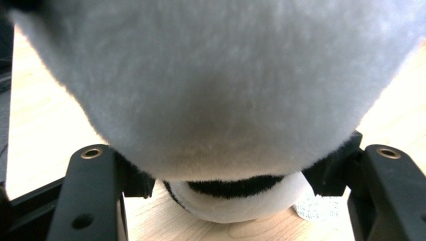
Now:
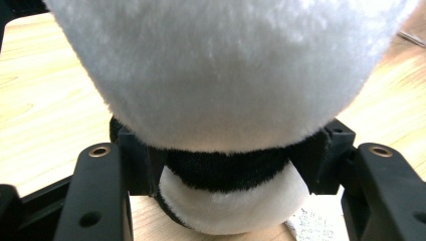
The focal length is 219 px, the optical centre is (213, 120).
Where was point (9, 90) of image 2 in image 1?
[27, 87]
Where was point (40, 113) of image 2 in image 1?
[58, 107]
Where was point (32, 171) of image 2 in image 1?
[57, 158]
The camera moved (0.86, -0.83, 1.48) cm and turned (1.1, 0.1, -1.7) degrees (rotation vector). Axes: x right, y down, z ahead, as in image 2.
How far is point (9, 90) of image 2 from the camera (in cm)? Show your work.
Same point in image 1: (27, 87)
Lens distortion: small
With the camera's turn undone = (27, 87) rotated by (-1.1, -0.1, 1.7) degrees = (28, 86)
Shift in x = 28 - 9 = 19 px
Pixels from centre = 28 - 213 = -185 px
Depth = (focal length × move right - pixels from centre × move ahead) / shift = (219 × 0.86 - (-185) × 1.48) / 19 = (188.34 - (-273.8)) / 19 = 462.14 / 19 = 24.3 cm
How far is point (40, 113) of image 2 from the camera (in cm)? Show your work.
Same point in image 1: (58, 107)
Lens distortion: small
With the camera's turn undone = (58, 107) rotated by (-1.1, -0.1, 1.7) degrees = (58, 107)
Shift in x = 58 - 40 = 18 px
Pixels from centre = 58 - 213 = -155 px
Depth = (focal length × move right - pixels from centre × move ahead) / shift = (219 × 0.86 - (-155) × 1.48) / 18 = (188.34 - (-229.4)) / 18 = 417.74 / 18 = 23.2 cm
